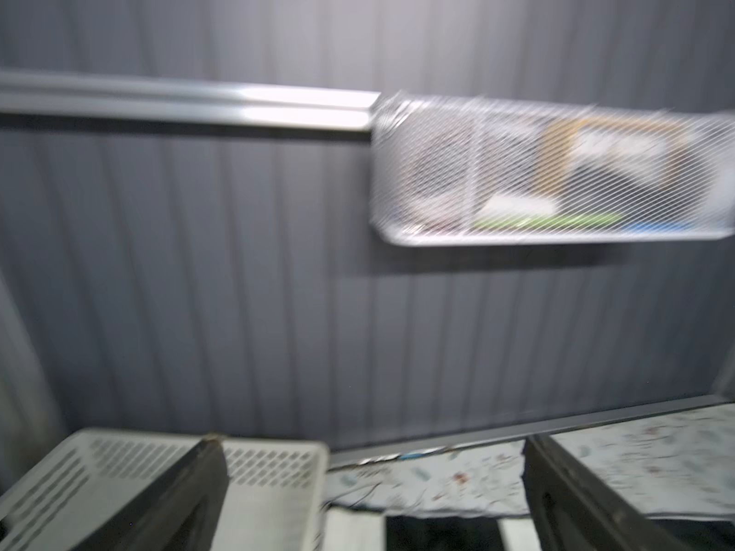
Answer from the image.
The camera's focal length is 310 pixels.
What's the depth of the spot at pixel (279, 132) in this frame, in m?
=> 0.345 m
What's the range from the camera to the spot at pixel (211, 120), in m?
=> 0.312 m
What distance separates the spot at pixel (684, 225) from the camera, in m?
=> 0.325 m
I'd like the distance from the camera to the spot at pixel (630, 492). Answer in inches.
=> 16.7 in
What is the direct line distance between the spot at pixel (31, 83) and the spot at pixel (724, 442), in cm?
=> 99.7 cm
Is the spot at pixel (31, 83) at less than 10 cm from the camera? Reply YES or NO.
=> NO
